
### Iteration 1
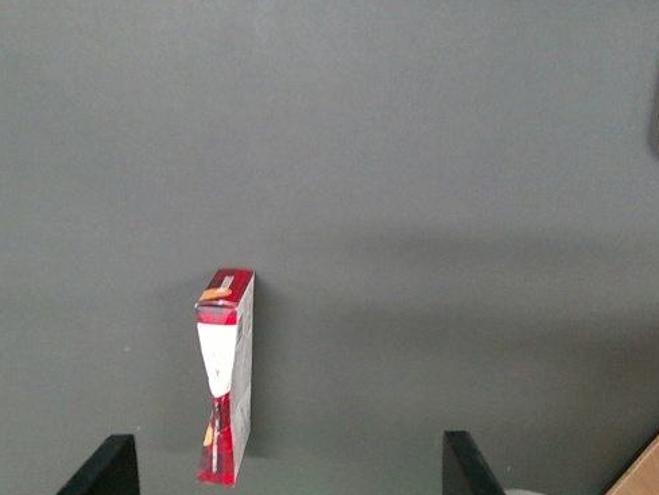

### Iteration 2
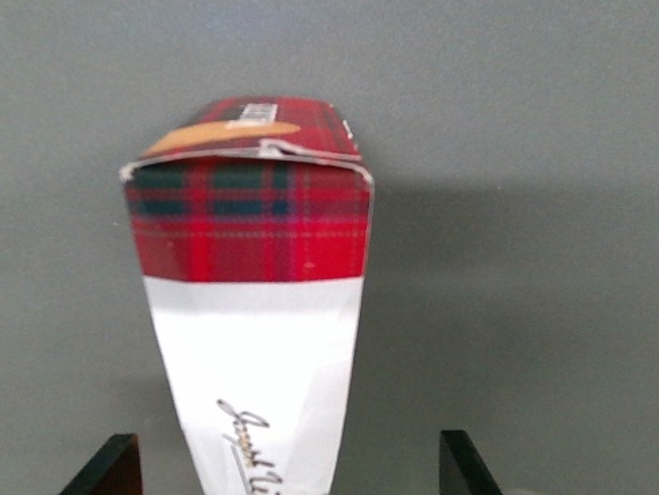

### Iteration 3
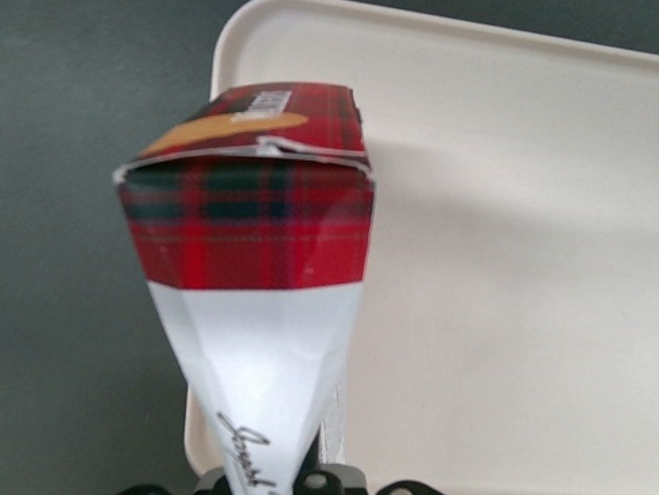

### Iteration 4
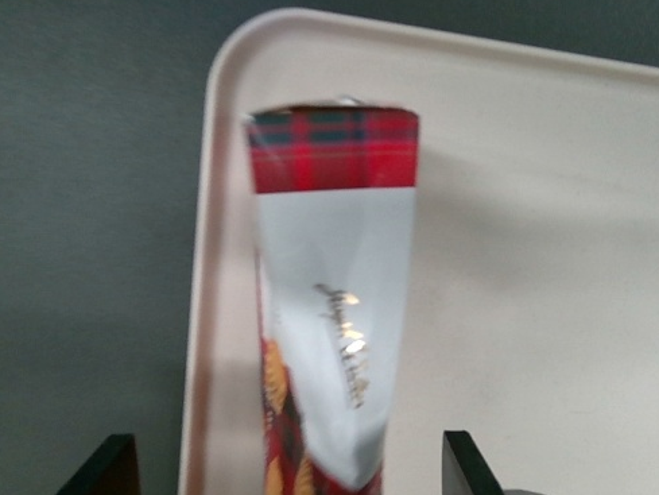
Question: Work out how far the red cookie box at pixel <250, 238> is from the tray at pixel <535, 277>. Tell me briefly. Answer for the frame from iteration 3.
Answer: Best guess: 0.240 meters.

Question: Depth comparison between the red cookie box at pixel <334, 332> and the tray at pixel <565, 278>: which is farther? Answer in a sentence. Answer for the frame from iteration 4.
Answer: The farther one is the tray.

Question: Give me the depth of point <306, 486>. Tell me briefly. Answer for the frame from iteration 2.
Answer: Approximately 0.099 meters.

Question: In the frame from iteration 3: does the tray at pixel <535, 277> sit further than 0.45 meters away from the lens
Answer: no

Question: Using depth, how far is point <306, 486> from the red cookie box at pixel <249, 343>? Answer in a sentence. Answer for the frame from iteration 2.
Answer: That's roughly 0.034 meters.

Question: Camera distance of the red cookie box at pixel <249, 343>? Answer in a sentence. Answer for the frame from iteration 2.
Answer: I'd say 0.086 meters.

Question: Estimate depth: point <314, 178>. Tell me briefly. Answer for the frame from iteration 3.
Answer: About 0.084 meters.

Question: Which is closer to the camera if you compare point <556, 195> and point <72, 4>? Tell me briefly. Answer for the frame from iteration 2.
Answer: Looks like point <72, 4>.

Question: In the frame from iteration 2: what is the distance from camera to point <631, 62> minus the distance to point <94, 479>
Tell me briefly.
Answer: 0.059 meters farther.

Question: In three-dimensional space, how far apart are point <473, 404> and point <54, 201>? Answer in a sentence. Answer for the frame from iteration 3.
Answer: They're about 0.252 meters apart.

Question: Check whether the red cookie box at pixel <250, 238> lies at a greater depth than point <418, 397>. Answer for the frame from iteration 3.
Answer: no

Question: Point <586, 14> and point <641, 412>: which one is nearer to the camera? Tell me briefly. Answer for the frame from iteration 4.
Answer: Going with point <586, 14>.

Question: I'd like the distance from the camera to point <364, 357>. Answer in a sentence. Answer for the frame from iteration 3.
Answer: The camera is 0.290 meters from point <364, 357>.

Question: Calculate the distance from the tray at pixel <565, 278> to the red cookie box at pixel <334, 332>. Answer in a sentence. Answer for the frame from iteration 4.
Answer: I get 0.156 meters.

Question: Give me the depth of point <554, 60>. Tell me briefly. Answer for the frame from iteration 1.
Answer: Maybe 0.503 meters.

